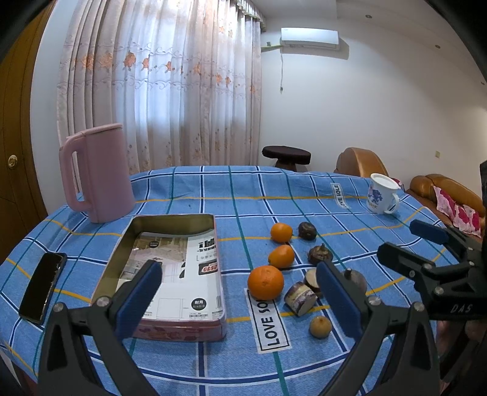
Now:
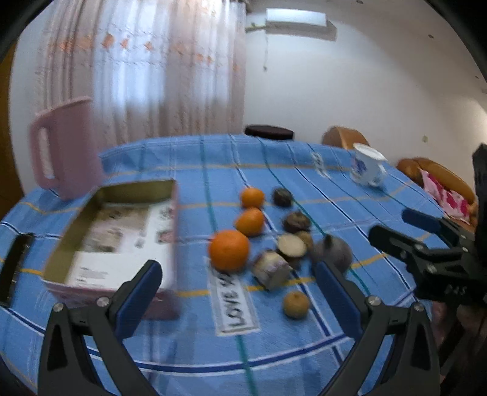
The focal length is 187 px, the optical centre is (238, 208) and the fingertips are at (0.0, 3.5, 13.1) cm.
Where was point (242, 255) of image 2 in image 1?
[277, 287]
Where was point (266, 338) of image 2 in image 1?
[297, 354]
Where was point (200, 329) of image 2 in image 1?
[243, 348]
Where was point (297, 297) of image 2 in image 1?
[322, 321]
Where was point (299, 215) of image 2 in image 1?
[323, 249]
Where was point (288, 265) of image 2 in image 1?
[314, 295]
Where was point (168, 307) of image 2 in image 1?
[217, 332]
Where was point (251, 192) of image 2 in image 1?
[280, 227]
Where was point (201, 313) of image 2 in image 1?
[243, 336]
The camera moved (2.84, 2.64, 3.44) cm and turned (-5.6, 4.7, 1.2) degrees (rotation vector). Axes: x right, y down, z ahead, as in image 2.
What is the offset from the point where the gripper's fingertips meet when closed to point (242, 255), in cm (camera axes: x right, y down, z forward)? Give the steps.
Match in image 1: (277, 287)
Lens distortion: too large to triangulate
Depth by eye ≈ 18.6 cm
Right of the camera = (x - centre x) · depth / focal length = (242 - 238) · 18.6 / 187 = 0.4 cm
Down from the camera = (y - centre y) · depth / focal length = (255 - 208) · 18.6 / 187 = 4.7 cm
From the fingertips = (right, down, depth) - fingertips = (0.4, 4.7, 18.6) - (0.0, 3.5, 13.1) = (0.4, 1.2, 5.5) cm
Between the fingers? no
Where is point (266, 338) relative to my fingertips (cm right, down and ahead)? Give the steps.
Match in image 1: (297, 354)
Lens distortion: too large to triangulate
Depth by eye ≈ 13.1 cm
Right of the camera ≈ 2.5 cm
Down from the camera ≈ 11.3 cm
From the fingertips = (right, down, depth) - fingertips = (2.5, 11.3, 13.1) - (0.0, 3.5, 13.1) = (2.5, 7.8, 0.0) cm
Between the fingers? no
